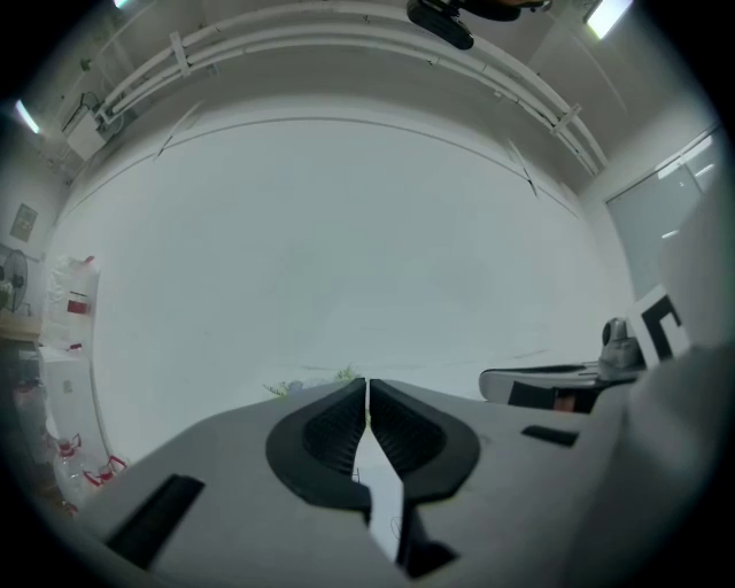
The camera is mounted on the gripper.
Of the pair the point at (x=261, y=368) and the point at (x=471, y=224), the one farther out is the point at (x=471, y=224).
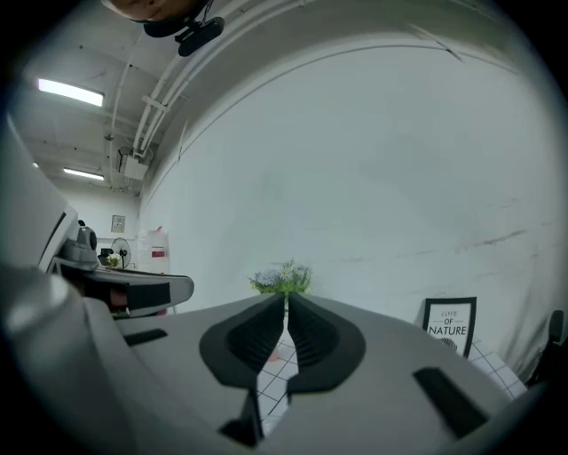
Of the pair the point at (x=283, y=182) and the point at (x=196, y=231), the one farther out is the point at (x=196, y=231).
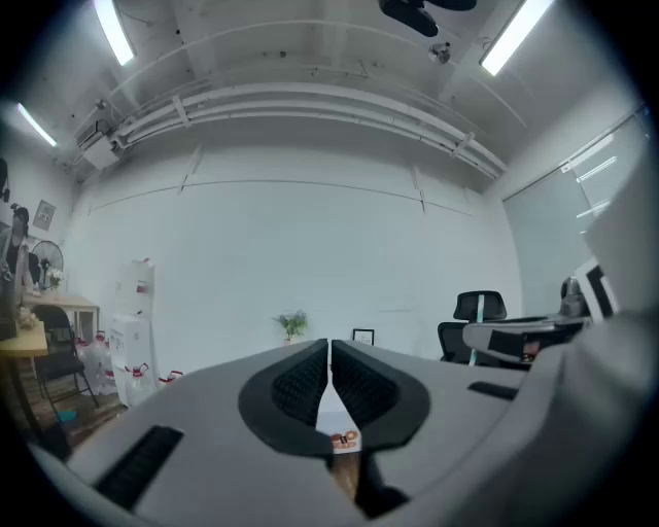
Of the pair the point at (x=224, y=230) and the point at (x=379, y=164), the one farther out is the point at (x=379, y=164).
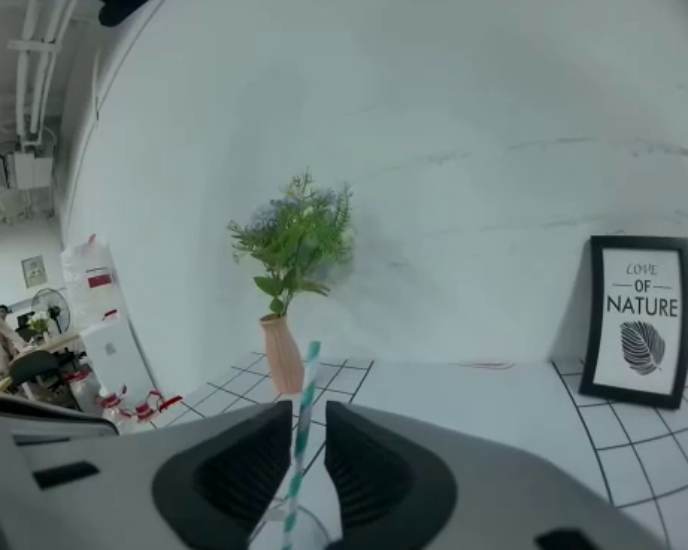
Of the pair the point at (x=217, y=282) and the point at (x=244, y=184), the one farther out is the point at (x=217, y=282).
